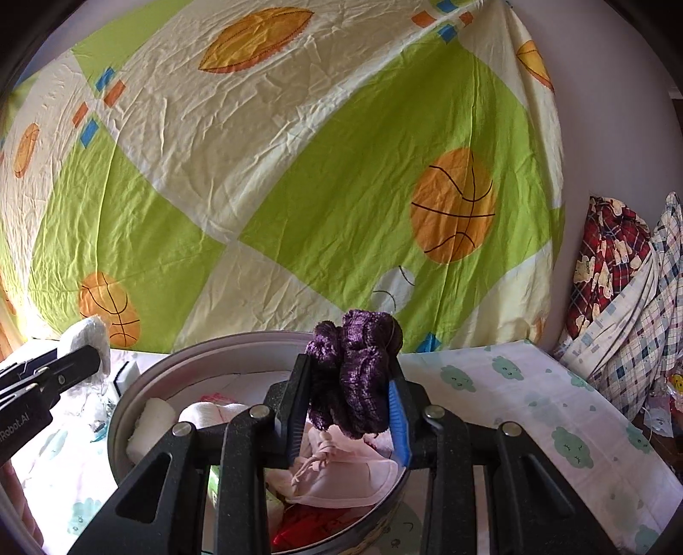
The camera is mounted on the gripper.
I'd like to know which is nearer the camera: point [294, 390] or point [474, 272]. point [294, 390]
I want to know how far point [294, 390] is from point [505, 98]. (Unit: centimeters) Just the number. 46.7
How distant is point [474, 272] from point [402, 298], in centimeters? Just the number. 11.7
